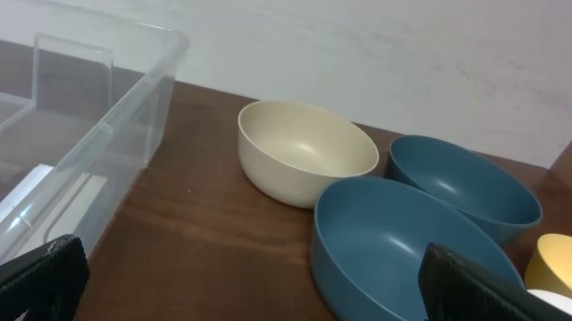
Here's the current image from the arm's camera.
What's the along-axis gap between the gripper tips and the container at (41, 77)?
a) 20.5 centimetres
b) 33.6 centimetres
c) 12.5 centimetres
b)
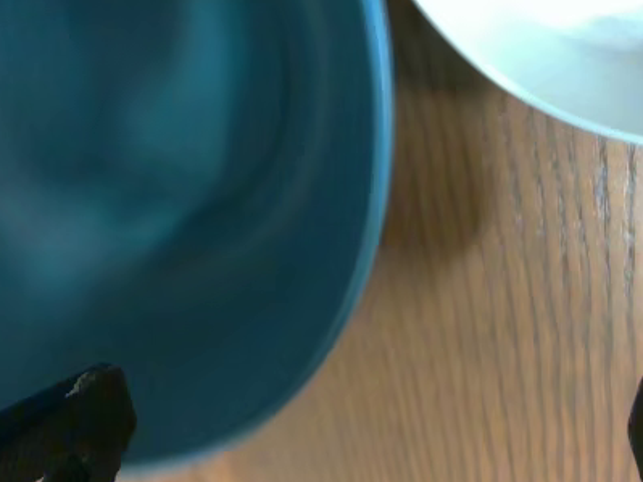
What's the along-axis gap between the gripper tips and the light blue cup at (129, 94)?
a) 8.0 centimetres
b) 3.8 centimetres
a)
